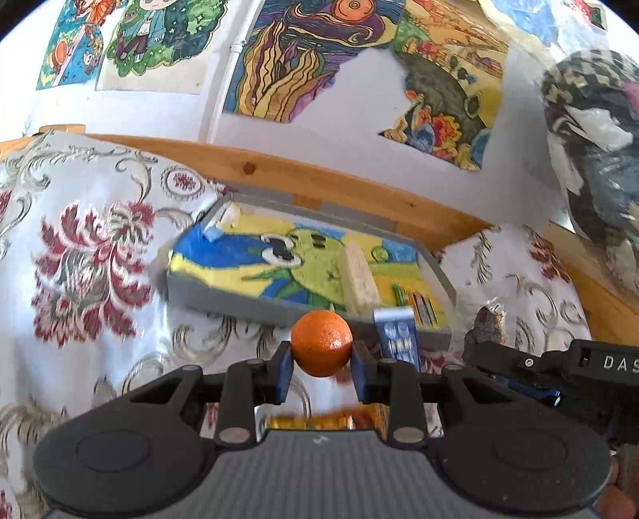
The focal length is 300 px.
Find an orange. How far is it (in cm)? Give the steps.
Location: (320, 337)
Edge pixels: (321, 310), (321, 377)
Span in the image = 377 - 310 = 67 px
True span ≈ 3.3 cm
Depth = focal length × true span / span in the image = 300 × 3.3 / 67 = 14.8 cm
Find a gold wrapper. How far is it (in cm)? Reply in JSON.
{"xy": [374, 415], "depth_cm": 22.0}
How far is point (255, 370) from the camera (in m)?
0.10
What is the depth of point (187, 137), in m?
0.48
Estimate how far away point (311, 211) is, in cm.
49.6
